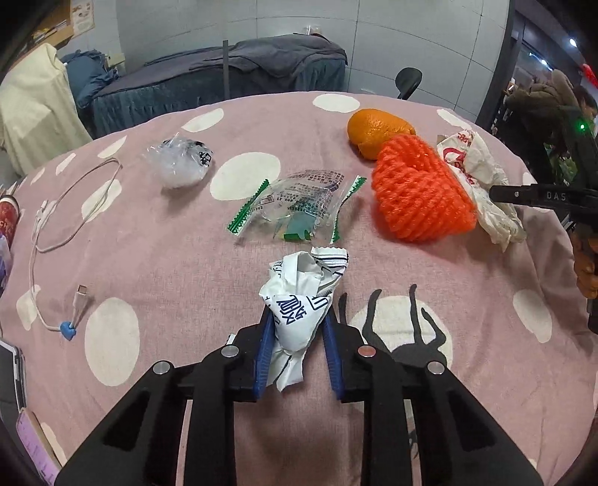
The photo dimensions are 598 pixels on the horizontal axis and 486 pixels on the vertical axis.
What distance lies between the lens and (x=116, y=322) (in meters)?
0.126

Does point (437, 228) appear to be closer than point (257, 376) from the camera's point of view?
No

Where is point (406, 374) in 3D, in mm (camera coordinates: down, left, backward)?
(44, -38, -67)

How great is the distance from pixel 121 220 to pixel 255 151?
0.159 metres

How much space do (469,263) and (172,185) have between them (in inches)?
10.23

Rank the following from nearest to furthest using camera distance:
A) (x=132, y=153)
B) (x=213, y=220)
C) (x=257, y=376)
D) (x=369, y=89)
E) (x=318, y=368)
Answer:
(x=257, y=376), (x=318, y=368), (x=213, y=220), (x=132, y=153), (x=369, y=89)

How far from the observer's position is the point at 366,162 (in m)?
0.197

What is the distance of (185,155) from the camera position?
173mm

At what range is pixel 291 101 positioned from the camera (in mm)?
287

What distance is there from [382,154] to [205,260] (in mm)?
146

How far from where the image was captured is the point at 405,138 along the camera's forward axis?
0.143m

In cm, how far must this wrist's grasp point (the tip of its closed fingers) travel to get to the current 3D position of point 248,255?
5.1

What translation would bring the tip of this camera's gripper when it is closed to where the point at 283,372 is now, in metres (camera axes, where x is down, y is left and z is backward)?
(0.025, 0.008, 0.028)

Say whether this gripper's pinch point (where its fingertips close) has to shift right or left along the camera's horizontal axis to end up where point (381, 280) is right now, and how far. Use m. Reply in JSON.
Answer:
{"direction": "right", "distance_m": 0.050}

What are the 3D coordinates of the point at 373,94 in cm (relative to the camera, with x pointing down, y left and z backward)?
(-85.8, -39.6, -99.5)

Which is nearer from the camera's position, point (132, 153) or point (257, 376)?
point (257, 376)

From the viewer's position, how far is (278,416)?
0.316 feet

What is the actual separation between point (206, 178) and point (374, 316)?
18.8 centimetres

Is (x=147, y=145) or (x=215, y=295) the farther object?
(x=147, y=145)

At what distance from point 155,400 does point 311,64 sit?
32.49 inches

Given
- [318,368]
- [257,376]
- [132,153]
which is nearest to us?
[257,376]

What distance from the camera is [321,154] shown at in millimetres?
205

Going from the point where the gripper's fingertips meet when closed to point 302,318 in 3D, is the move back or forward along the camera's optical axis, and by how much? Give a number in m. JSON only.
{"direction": "back", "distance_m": 0.031}

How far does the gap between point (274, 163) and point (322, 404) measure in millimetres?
193

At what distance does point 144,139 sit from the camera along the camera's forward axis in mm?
273

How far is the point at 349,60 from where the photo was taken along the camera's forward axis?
88.5cm

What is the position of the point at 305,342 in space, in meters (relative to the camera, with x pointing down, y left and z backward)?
(0.042, -0.002, -0.100)
